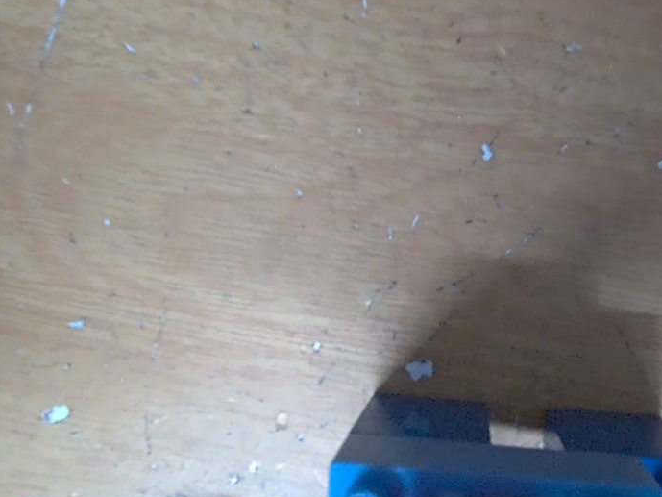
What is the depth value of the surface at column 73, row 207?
~19.1 cm
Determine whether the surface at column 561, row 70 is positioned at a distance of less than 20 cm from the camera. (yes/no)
Yes
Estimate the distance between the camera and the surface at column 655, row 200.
~15.9 cm
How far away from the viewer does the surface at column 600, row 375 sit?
~16.1 cm
